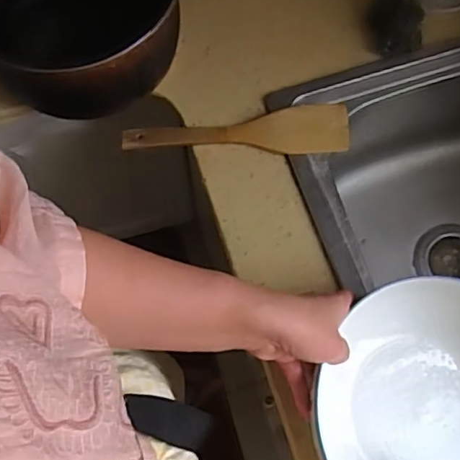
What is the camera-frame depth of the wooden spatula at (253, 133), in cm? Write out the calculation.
Opposite edges: (121, 140), (349, 127)
Real size across the view ≈ 24.9 cm
Size in the image = √((349 - 121)² + (140 - 127)²) = 228 px
Focal length ≈ 570 px
Depth = focal length × real size / size in the image = 570 × 24.9 / 228 = 62.2 cm
